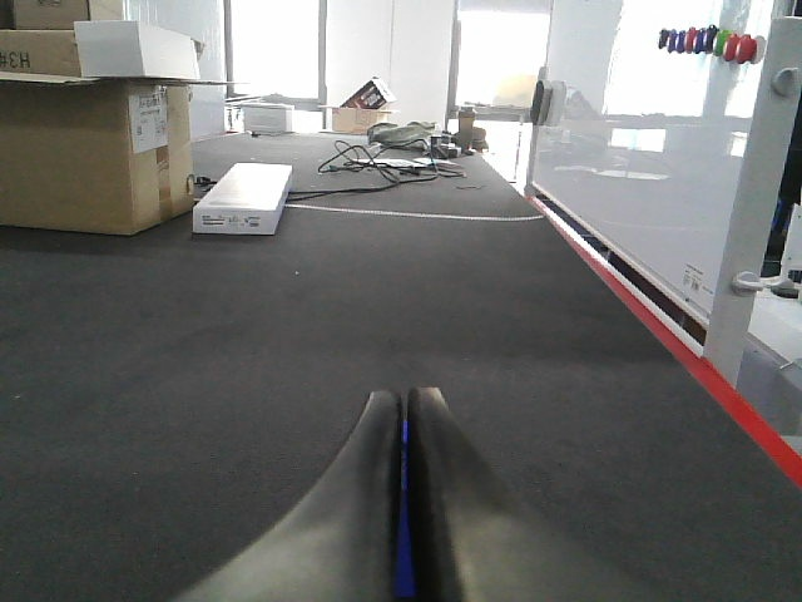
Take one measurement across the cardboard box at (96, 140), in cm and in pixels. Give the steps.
Actual size ≈ 23.5 cm
Endpoints: (96, 83), (96, 231)
Size in the image = 231 - 83 = 148 px
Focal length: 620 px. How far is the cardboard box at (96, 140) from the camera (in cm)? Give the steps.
Depth = focal length × actual size / size in the image = 620 × 23.5 / 148 = 98.4 cm
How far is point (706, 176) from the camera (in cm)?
71.4
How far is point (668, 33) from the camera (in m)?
0.849
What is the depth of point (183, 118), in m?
1.194
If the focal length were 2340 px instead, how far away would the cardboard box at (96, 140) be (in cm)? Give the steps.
Depth = focal length × actual size / size in the image = 2340 × 23.5 / 148 = 371.6 cm
